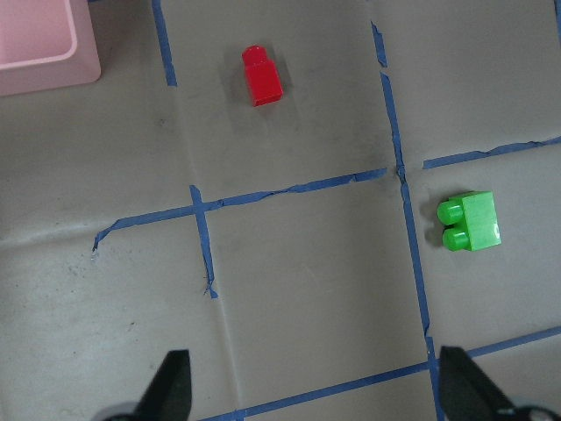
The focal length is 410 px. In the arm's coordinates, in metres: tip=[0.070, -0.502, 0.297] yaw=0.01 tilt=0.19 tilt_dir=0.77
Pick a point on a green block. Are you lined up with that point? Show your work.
Green block: pixel (468, 215)
Spot straight below the gripper: (257, 266)
Error right in the picture ≈ 0.237 m
Error up in the picture ≈ 0.053 m
Picture right, in the arm's axes = (cos(yaw), sin(yaw)) = (cos(0.01), sin(0.01)) = (1.000, 0.010)
Picture up, in the arm's axes = (-sin(yaw), cos(yaw)) = (-0.010, 1.000)
Move = error right × picture right + error up × picture up = 0.237 × (1.000, 0.010) + 0.053 × (-0.010, 1.000) = (0.236, 0.055) m
Goal = tip + move = (0.070, -0.502) + (0.236, 0.055) = (0.306, -0.447) m
Length of the move = √(0.236² + 0.055²) = 0.242 m
Lined up (within 0.02 m)? 0.242 ≥ 0.02, so no
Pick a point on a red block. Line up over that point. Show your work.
Red block: pixel (261, 74)
Spot straight below the gripper: (257, 266)
Error right in the picture ≈ 0.006 m
Error up in the picture ≈ 0.204 m
Picture right, in the arm's axes = (cos(yaw), sin(yaw)) = (cos(0.01), sin(0.01)) = (1.000, 0.010)
Picture up, in the arm's axes = (-sin(yaw), cos(yaw)) = (-0.010, 1.000)
Move = error right × picture right + error up × picture up = 0.006 × (1.000, 0.010) + 0.204 × (-0.010, 1.000) = (0.004, 0.204) m
Goal = tip + move = (0.070, -0.502) + (0.004, 0.204) = (0.074, -0.298) m
Length of the move = √(0.004² + 0.204²) = 0.204 m
Lined up already (within 0.02 m)? 0.204 ≥ 0.02, so no
